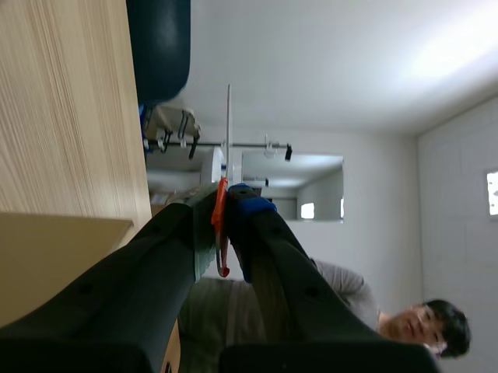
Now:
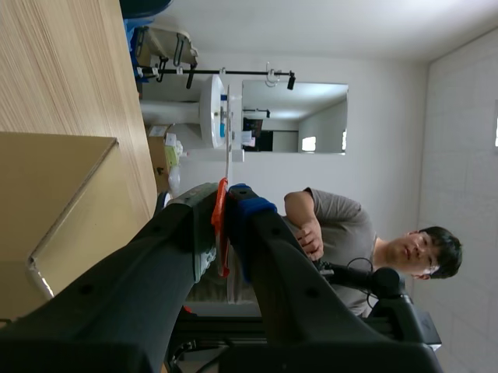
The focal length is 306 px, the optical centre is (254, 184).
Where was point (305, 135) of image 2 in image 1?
[303, 202]
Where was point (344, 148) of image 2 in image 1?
[342, 215]
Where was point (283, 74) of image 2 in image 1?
[281, 147]
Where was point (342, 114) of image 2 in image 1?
[339, 183]
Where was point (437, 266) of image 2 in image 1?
[444, 344]
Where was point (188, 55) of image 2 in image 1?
[192, 129]
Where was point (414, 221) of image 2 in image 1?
[419, 291]
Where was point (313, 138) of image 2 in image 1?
[311, 205]
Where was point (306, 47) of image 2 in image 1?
[301, 122]
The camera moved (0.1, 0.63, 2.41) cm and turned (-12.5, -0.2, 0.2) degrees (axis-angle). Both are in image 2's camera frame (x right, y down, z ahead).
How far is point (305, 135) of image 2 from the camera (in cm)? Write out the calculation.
In image 1: (303, 202)
Lens distortion: small
With the camera's turn undone = (303, 202) rotated by (12.5, 0.2, -0.2) degrees = (305, 135)
Disparity in x = 305 - 305 = 0 px, too small to triangulate
Depth ≈ 262.1 cm
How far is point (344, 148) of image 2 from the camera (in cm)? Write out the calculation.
In image 1: (342, 215)
Lens distortion: small
With the camera's turn undone = (342, 215) rotated by (12.5, 0.2, -0.2) degrees = (343, 148)
Disparity in x = 343 - 344 = -1 px, too small to triangulate
Depth ≈ 243.7 cm
